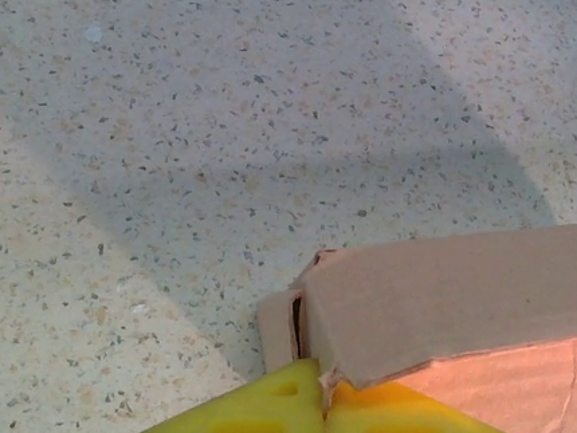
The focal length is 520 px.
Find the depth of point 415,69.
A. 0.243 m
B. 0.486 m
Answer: A
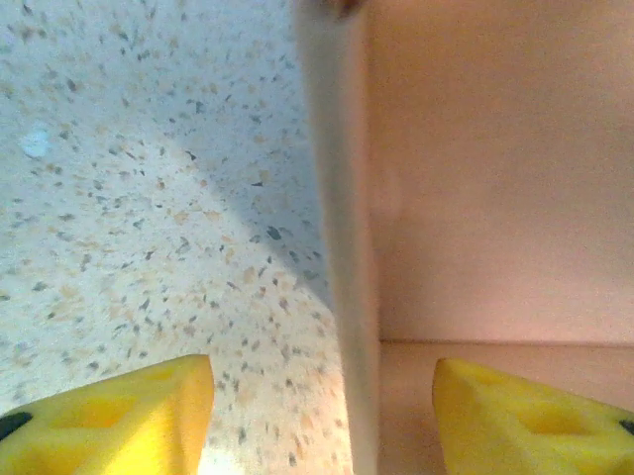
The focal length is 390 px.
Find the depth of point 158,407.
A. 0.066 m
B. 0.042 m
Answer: A
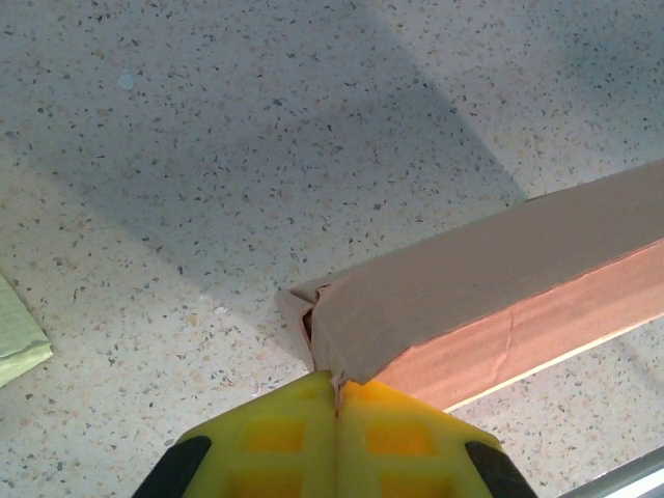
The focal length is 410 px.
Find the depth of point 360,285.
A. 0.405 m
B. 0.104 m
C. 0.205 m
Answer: B
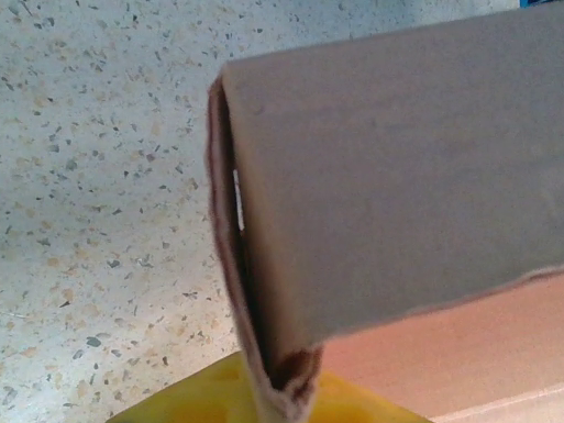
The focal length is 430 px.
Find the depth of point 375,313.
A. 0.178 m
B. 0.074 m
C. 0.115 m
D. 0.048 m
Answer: D
